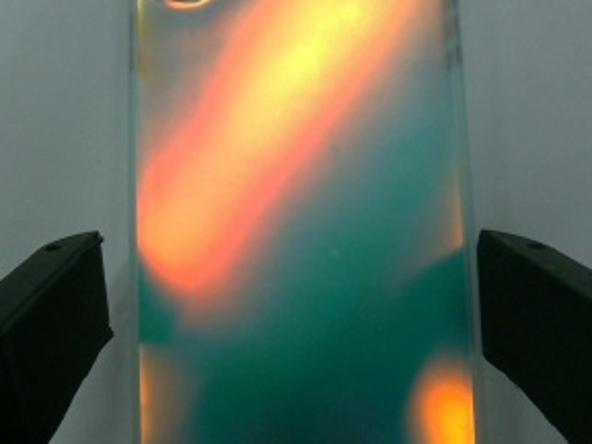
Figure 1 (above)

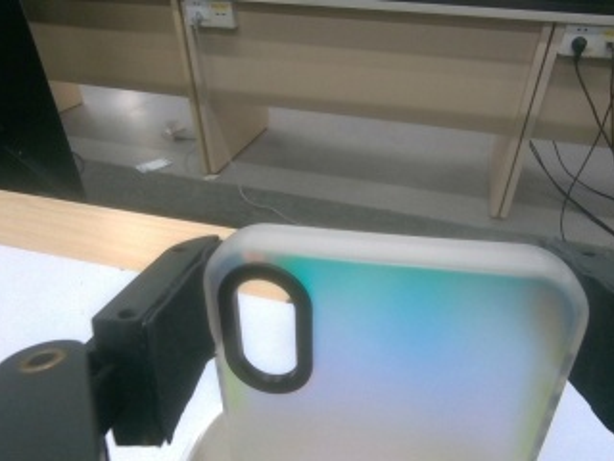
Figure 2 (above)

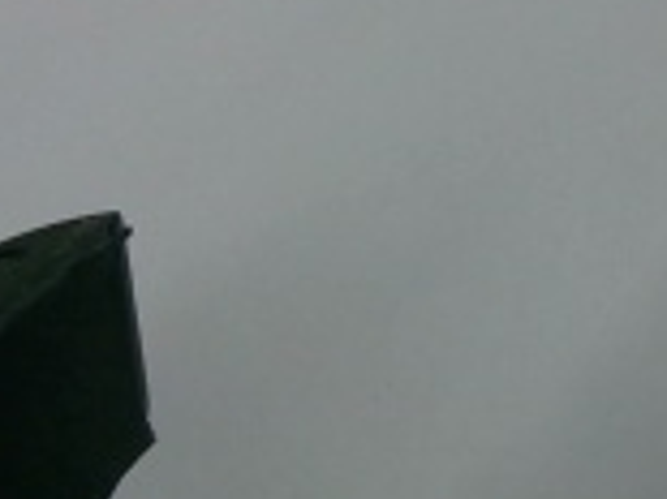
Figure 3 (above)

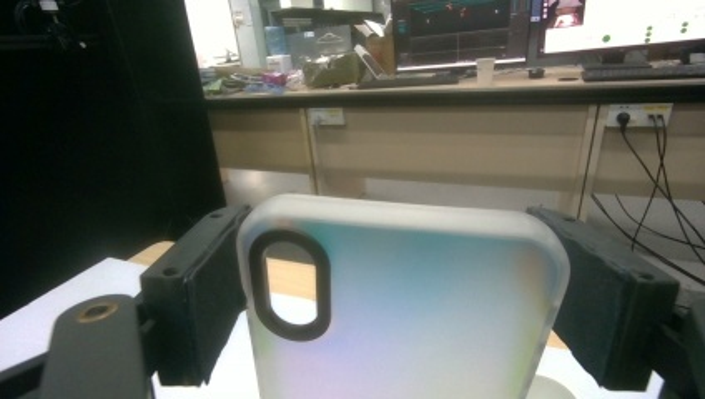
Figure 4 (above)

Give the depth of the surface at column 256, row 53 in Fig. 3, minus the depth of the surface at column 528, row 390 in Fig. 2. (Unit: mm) 210
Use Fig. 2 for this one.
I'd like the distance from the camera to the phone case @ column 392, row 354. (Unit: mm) 81
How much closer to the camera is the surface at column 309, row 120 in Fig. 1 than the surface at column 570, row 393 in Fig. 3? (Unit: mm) 93
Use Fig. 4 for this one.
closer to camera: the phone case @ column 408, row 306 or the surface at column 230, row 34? phone case @ column 408, row 306
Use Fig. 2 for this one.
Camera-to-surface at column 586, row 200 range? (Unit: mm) 1595
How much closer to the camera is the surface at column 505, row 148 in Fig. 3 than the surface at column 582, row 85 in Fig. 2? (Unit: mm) 930
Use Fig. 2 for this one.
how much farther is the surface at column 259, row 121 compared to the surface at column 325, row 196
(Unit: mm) 441
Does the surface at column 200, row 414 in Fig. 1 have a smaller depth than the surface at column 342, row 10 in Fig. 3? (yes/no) yes
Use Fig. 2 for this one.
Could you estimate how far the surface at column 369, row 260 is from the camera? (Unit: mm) 74
